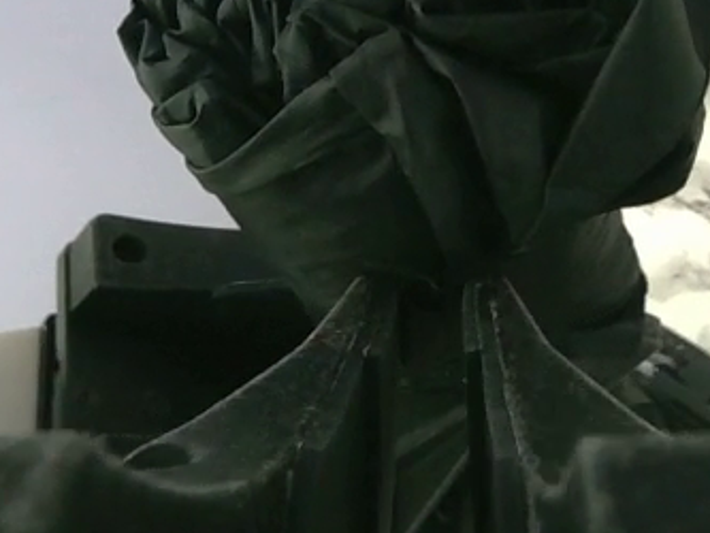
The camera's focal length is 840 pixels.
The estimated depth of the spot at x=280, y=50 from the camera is 113 mm.
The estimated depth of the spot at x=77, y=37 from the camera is 639 mm.
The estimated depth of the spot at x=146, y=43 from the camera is 124 mm.
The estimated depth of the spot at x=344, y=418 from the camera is 100 mm.
